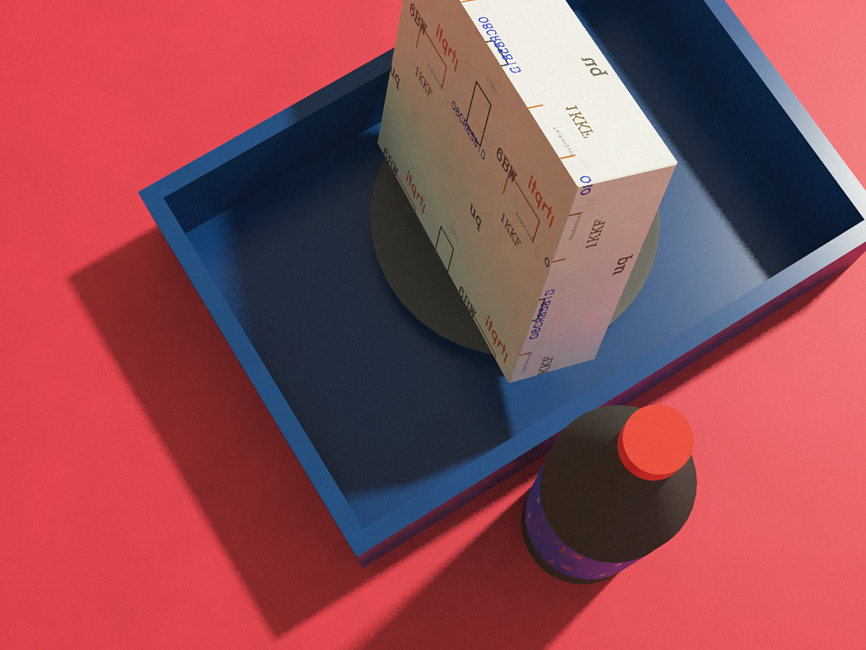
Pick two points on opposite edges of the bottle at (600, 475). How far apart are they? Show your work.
Physical size ≈ 7.4 cm
Edges: (568, 425), (650, 552)
Size in pixels = √((650 - 568)² + (552 - 425)²) = 151 px
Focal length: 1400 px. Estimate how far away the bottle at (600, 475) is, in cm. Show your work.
Depth = focal length × physical size / size in pixels = 1400 × 7.4 / 151 = 68.6 cm
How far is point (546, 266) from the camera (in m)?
0.73
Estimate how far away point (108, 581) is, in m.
0.87
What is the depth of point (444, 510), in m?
0.85
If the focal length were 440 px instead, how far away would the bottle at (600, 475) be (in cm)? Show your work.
Depth = focal length × physical size / size in pixels = 440 × 7.4 / 151 = 21.6 cm
